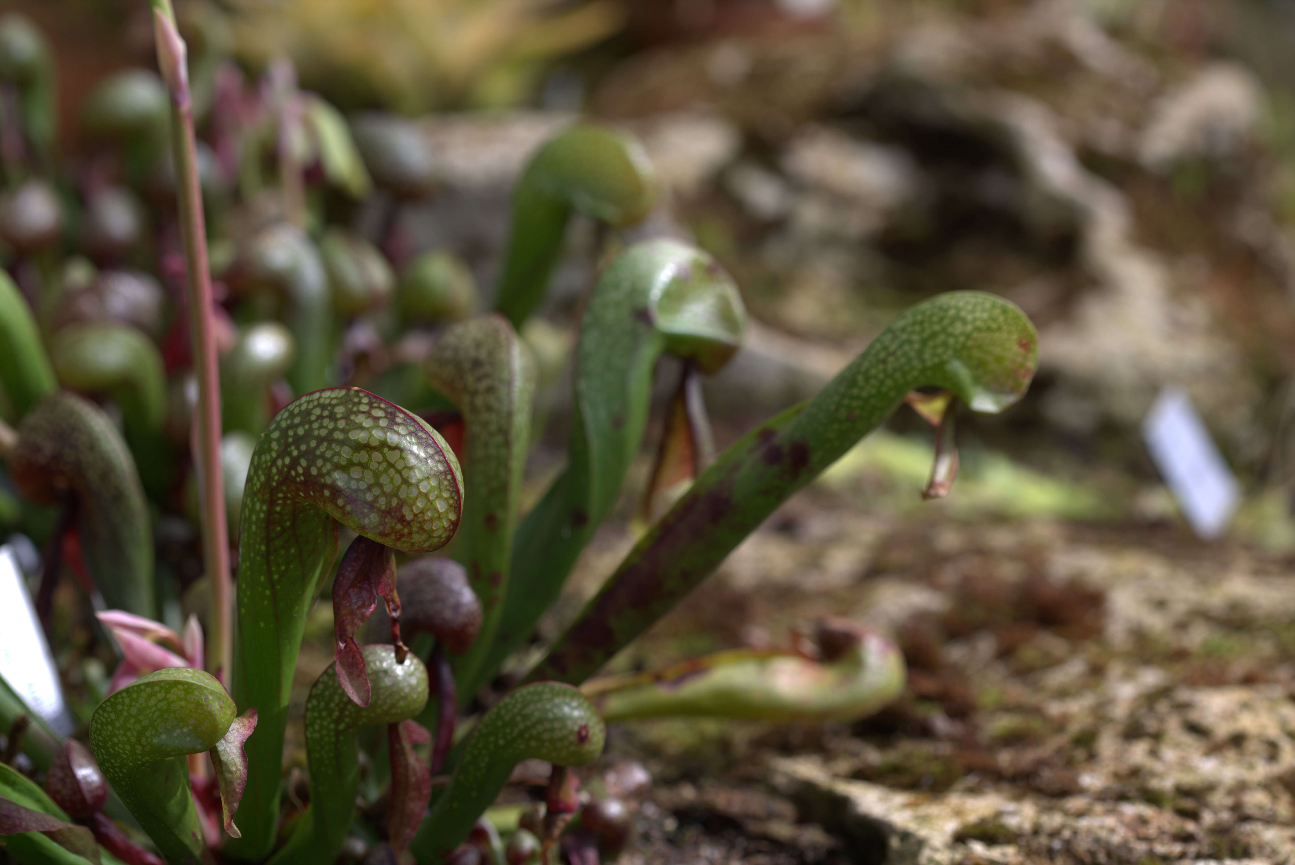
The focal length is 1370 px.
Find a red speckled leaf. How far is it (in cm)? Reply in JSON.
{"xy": [359, 606], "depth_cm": 26.5}
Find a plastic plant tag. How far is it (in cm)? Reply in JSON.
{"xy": [1190, 464], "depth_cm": 60.0}
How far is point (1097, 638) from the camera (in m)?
0.463
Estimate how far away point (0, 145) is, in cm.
52.2
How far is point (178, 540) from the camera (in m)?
0.424
